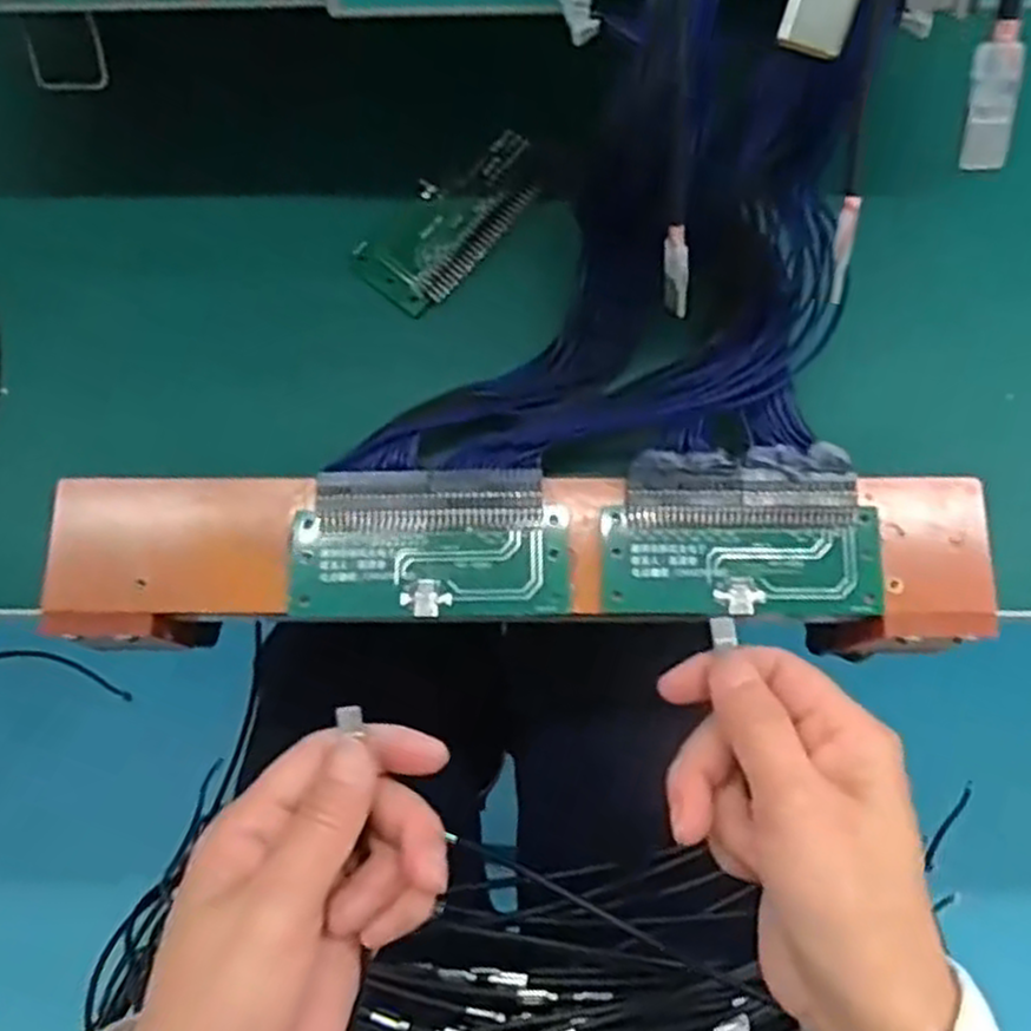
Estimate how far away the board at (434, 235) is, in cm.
35.8
